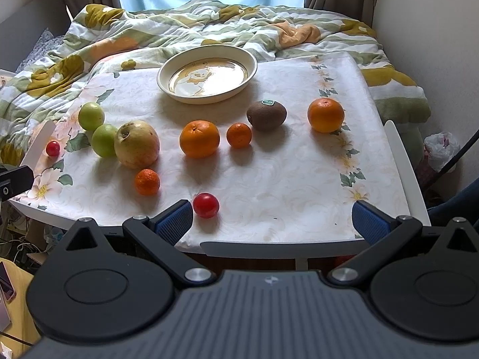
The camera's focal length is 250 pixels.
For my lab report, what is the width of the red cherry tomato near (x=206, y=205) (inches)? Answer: 1.2
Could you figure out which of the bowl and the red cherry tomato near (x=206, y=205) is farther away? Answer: bowl
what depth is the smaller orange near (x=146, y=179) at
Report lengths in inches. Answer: 11.5
